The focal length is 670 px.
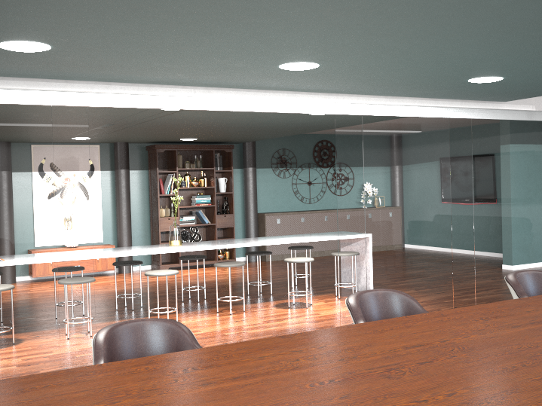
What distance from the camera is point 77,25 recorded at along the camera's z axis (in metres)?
2.96

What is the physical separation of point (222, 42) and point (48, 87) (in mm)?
1569

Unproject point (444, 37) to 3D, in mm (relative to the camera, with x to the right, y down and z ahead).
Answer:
(883, -845, 3380)

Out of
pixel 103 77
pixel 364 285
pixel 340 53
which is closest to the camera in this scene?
pixel 340 53

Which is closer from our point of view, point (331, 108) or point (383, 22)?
point (383, 22)

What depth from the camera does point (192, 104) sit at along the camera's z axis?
16.2 ft

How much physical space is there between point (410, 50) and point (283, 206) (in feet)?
27.6

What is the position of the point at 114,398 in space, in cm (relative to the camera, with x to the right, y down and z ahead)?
(-45, 56, 193)

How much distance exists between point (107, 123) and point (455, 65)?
14.3 feet

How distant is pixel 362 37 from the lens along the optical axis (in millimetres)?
3335

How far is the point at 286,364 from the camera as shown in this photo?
2.23 meters

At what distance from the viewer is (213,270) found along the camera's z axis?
10496 mm

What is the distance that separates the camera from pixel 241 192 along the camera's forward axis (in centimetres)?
1163

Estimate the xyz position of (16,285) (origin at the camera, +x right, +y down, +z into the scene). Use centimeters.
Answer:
(-165, 53, 440)

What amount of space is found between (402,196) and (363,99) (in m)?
0.95

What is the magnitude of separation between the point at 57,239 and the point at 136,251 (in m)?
1.99

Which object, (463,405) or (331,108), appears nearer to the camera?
(463,405)

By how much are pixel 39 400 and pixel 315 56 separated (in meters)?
2.52

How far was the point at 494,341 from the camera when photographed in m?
2.44

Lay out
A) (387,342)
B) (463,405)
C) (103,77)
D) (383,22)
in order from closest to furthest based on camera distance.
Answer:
(463,405) → (387,342) → (383,22) → (103,77)

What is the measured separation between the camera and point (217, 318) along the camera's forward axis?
21.8 feet

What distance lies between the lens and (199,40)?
3317 millimetres

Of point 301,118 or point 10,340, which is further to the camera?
point 301,118
